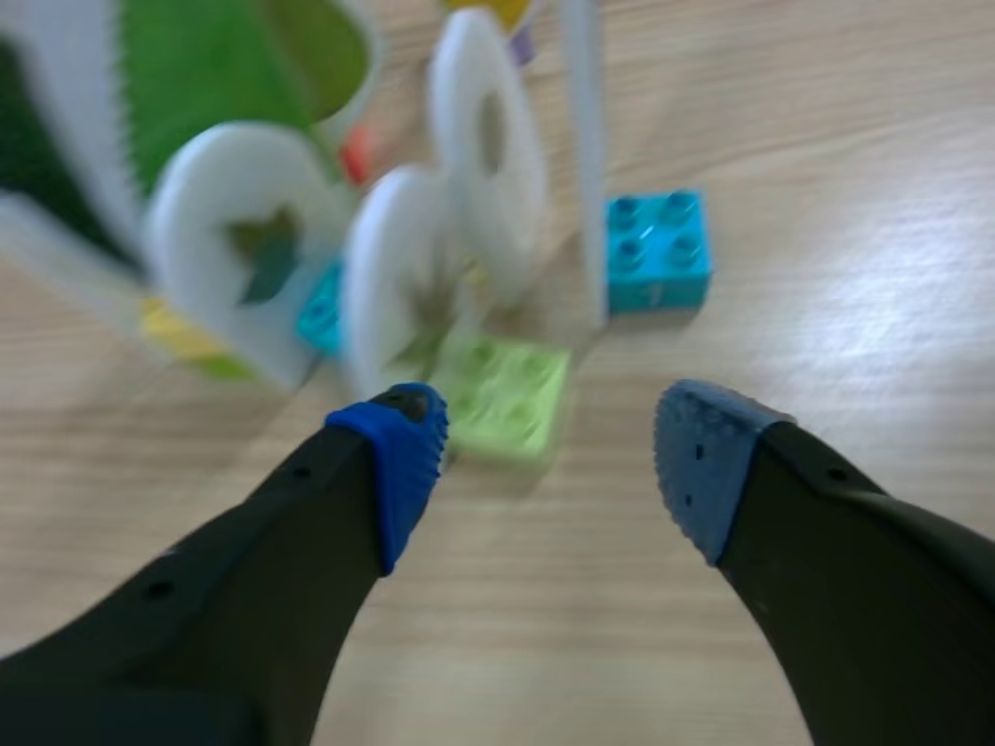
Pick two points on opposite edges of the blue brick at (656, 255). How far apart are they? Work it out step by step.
True span ≈ 3.6 cm
Endpoints: (652, 195), (660, 310)
Apparent span = √((660 − 652)² + (310 − 195)²) = 115 px
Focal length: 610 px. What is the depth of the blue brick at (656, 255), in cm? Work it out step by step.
Depth = focal length × true span / apparent span = 610 × 3.6 / 115 = 19.1 cm
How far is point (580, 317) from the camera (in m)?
0.203
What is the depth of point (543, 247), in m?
0.218
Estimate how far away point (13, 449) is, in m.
0.234
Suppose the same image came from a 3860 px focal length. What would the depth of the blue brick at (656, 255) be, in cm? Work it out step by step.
Depth = focal length × true span / apparent span = 3860 × 3.6 / 115 = 120.8 cm
